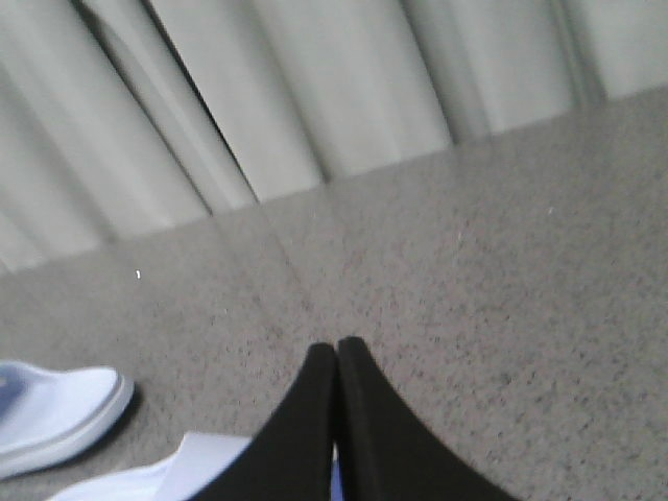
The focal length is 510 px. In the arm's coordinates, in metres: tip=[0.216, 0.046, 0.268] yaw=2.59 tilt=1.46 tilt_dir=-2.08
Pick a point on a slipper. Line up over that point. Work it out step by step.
Slipper: at (54, 412)
Going straight down, the gripper lands: below the image
Gap right in the image: about -0.265 m
Gap up in the image: about 0.189 m
Image right, in the arm's axes = (cos(yaw), sin(yaw)) = (cos(2.59), sin(2.59)) = (-0.852, 0.524)
Image up, in the arm's axes = (-sin(yaw), cos(yaw)) = (-0.524, -0.852)
Move = gap right * image right + gap up * image up = -0.265 * (-0.852, 0.524) + 0.189 * (-0.524, -0.852) = (0.127, -0.300) m
Goal = tip + move = (0.216, 0.046) + (0.127, -0.300) = (0.343, -0.254) m
Length of the move = sqrt(0.127^2 + (-0.300)^2) = 0.326 m
Lined up before the move (within 0.02 m)? 0.326 >= 0.02, so no
